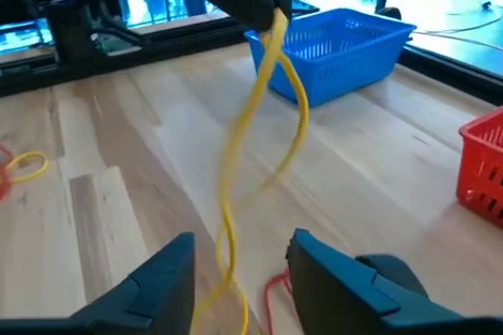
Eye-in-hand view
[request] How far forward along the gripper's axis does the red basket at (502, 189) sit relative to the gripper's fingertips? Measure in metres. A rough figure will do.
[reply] 0.10 m
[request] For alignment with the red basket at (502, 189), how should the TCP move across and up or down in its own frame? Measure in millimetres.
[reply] Right 167 mm, down 21 mm
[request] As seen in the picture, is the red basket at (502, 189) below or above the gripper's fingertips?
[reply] Above
